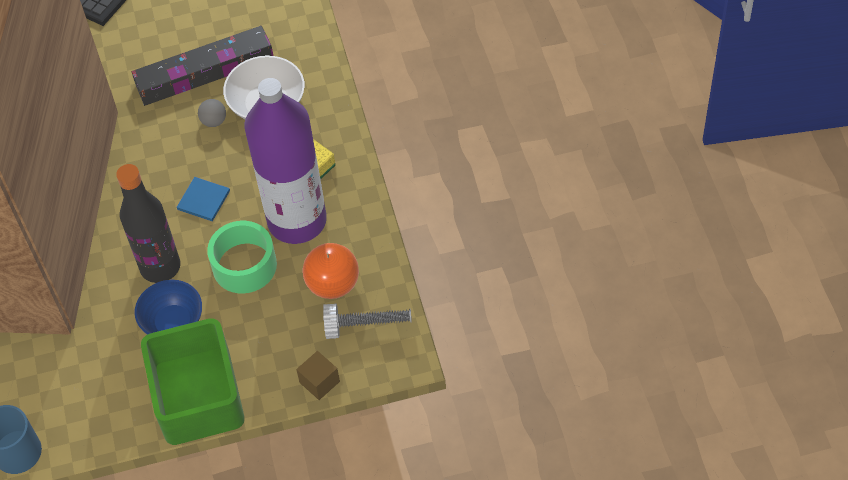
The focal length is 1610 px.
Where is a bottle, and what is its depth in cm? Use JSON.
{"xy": [285, 165], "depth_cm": 217.6}
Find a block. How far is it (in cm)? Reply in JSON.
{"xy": [318, 375], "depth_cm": 217.6}
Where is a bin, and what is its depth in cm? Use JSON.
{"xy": [192, 381], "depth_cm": 222.1}
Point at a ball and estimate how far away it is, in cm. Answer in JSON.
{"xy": [211, 113], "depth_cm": 242.7}
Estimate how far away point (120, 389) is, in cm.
222.3
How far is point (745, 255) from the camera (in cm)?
305.7
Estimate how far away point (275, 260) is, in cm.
230.9
